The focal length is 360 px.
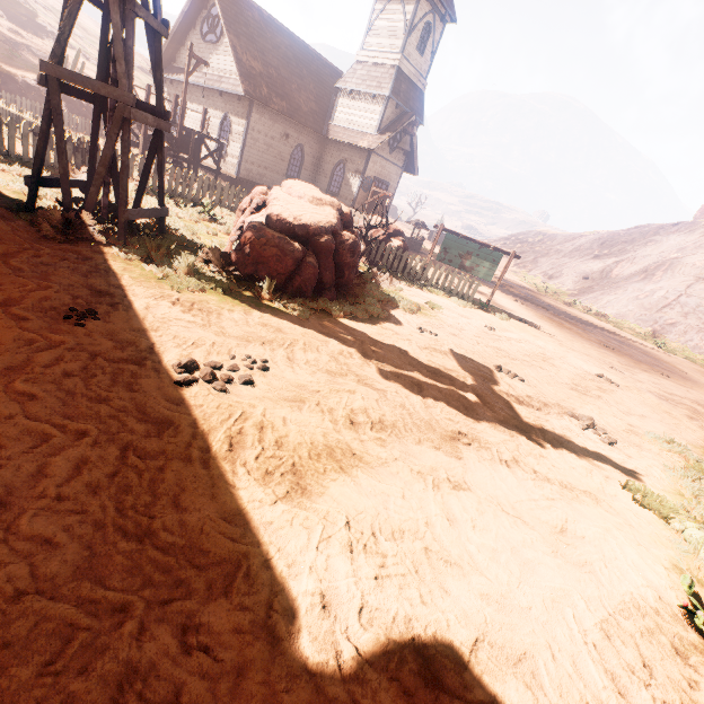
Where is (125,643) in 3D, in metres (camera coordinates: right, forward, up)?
(-1.06, 1.68, -1.37)

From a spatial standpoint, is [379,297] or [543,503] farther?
[379,297]

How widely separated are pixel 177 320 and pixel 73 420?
7.26 feet

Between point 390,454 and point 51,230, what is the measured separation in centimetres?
629

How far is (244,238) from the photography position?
6.67m

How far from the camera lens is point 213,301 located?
5753 millimetres

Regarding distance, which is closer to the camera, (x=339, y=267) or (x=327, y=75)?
(x=339, y=267)

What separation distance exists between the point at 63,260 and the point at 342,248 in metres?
4.84

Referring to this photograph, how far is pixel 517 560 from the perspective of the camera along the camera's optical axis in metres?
3.04

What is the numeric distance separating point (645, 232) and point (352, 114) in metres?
47.6

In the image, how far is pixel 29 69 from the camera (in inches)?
928

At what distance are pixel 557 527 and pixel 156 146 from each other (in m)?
9.20

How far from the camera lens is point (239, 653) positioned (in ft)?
5.93

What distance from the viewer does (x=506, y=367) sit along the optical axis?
8065mm

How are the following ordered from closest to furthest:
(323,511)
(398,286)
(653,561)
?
(323,511) < (653,561) < (398,286)

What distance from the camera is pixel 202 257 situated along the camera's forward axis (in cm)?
677

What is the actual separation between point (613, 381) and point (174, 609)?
467 inches

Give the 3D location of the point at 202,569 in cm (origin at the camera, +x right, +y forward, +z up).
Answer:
(-88, 212, -128)

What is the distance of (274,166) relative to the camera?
73.5 ft

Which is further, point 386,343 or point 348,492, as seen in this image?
point 386,343

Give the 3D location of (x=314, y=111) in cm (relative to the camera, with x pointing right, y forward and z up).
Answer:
(-246, 2324, 1553)

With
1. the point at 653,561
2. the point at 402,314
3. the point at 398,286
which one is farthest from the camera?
the point at 398,286

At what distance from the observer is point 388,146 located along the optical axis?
2322 centimetres
